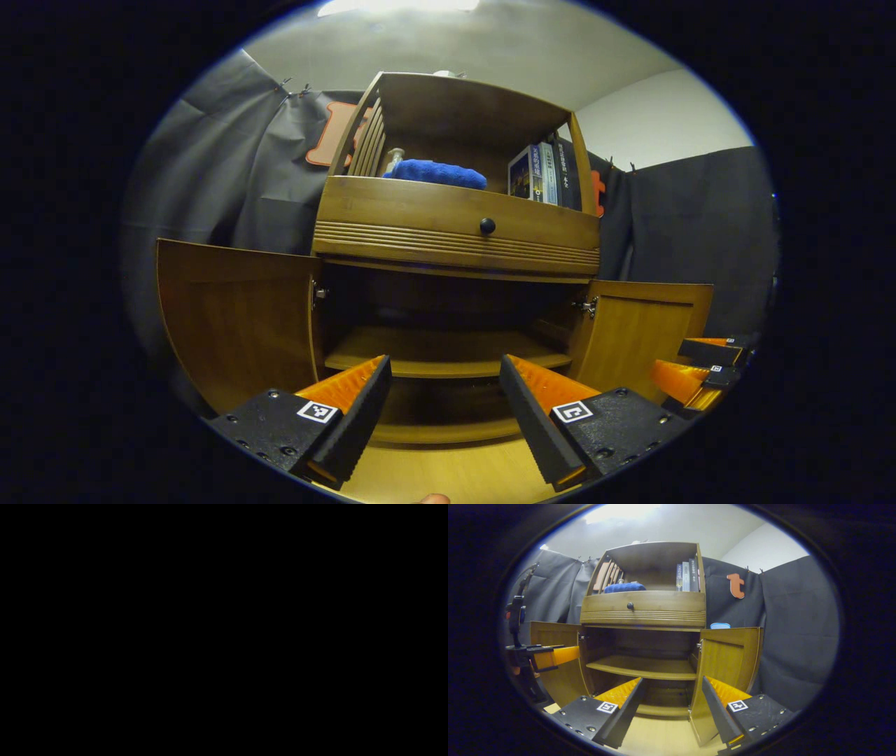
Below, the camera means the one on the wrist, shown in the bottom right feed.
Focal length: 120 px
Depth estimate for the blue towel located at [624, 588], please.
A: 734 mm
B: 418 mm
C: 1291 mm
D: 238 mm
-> B
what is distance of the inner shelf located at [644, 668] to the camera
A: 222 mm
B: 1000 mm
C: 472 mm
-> C
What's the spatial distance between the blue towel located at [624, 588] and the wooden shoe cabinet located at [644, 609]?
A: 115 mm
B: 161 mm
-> B
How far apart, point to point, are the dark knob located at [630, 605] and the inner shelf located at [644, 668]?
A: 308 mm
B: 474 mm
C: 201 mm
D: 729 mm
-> A
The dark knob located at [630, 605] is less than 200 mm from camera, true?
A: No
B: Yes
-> A
